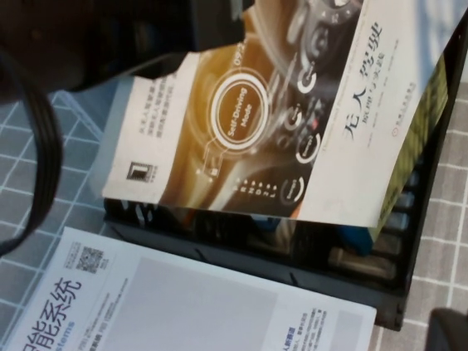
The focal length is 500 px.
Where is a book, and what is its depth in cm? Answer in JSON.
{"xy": [124, 319], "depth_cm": 42.5}
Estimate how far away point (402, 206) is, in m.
0.47
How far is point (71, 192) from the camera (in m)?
0.54
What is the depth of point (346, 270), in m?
0.45
